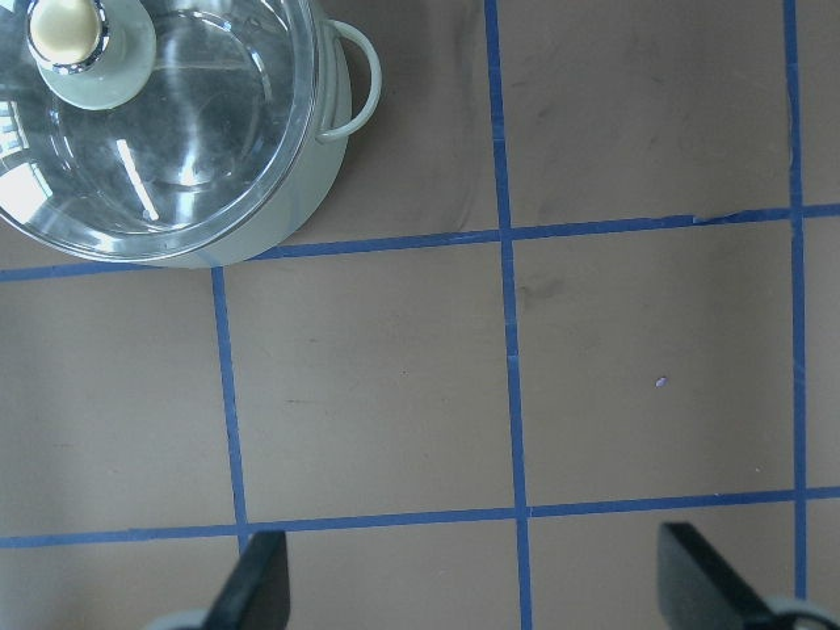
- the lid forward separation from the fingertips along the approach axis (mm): 282
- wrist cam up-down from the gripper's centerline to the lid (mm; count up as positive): 166
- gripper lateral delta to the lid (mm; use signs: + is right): -203
